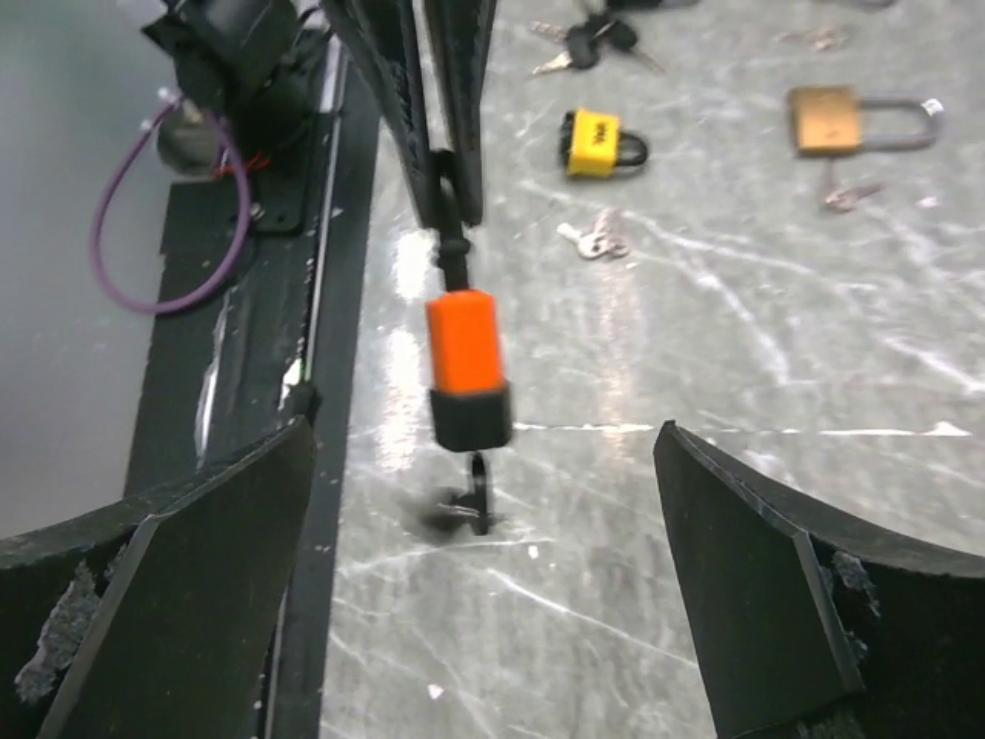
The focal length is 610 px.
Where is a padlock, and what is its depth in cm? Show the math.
Position in the image: (825, 114)
Endpoints: (791, 121), (942, 121)
Size in pixels = 942 − 791 = 151 px
Physical size ≈ 12.3 cm
Distance from the camera = focal length × physical size ÷ size in pixels = 610 × 12.3 ÷ 151 = 49.7 cm
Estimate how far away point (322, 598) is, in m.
0.404
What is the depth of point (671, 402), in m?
0.427
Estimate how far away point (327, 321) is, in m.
0.463
